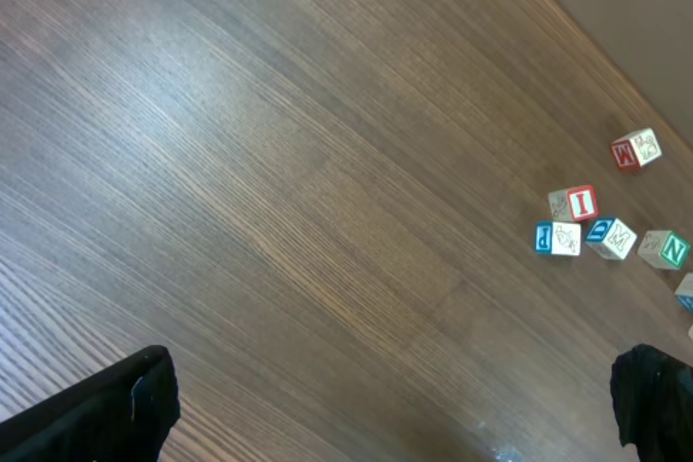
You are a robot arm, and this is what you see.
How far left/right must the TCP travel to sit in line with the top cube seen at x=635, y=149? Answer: right 23.0 centimetres
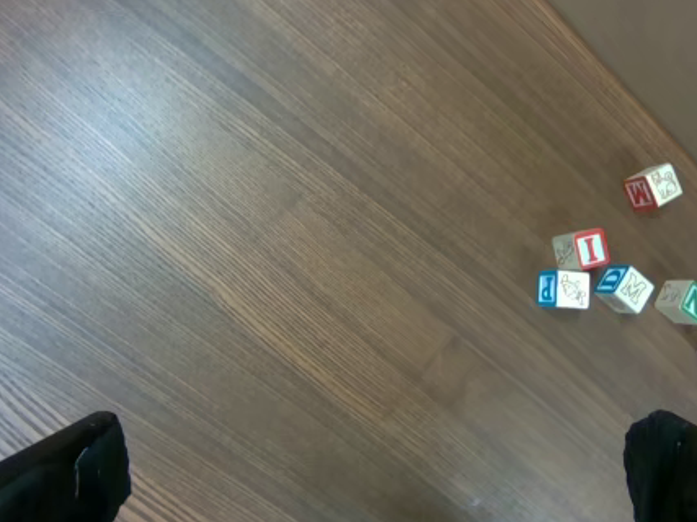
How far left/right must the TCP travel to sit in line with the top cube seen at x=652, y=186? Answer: right 23.0 centimetres
